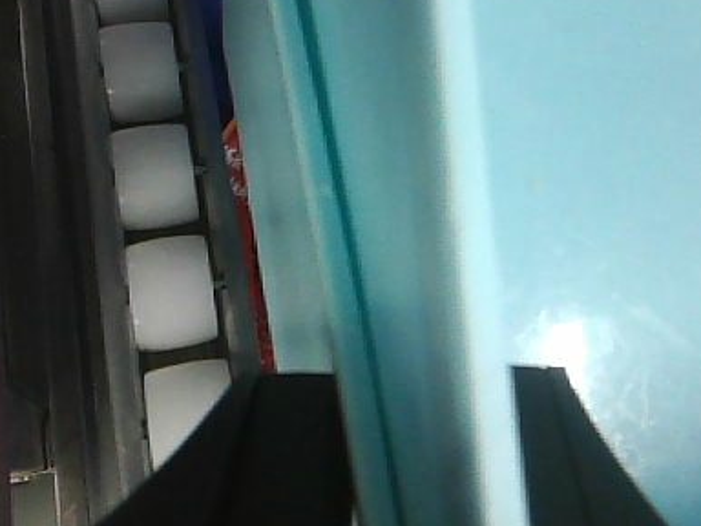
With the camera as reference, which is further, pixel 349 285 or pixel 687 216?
pixel 687 216

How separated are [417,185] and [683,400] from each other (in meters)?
0.137

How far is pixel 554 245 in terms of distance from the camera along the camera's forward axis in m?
0.187

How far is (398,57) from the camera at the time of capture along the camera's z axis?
3.16 inches

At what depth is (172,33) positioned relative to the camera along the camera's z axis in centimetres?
28.3

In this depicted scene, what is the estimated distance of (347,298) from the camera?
4.05 inches

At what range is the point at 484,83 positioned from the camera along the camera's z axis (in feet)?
0.599

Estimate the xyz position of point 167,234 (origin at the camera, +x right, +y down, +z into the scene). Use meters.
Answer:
(-0.053, -0.008, 0.266)

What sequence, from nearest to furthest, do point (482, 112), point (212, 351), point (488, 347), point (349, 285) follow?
point (488, 347) → point (349, 285) → point (482, 112) → point (212, 351)

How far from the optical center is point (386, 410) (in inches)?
3.60

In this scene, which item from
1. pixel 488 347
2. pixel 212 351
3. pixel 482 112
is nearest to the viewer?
pixel 488 347

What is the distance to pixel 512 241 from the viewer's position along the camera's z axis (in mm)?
185

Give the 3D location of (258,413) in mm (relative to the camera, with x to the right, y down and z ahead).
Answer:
(-9, 15, 96)

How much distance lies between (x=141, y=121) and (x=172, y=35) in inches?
1.21

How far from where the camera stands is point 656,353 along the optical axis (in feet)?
0.633

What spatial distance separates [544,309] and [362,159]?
9.9 cm

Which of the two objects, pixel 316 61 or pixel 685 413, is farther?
pixel 685 413

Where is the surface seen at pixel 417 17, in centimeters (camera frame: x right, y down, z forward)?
(0.6, -2.1, 7.4)

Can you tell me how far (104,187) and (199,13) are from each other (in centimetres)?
6.4

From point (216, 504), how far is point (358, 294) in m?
0.029

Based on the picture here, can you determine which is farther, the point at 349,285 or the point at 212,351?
the point at 212,351

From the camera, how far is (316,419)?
0.095m

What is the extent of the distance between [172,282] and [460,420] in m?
0.195
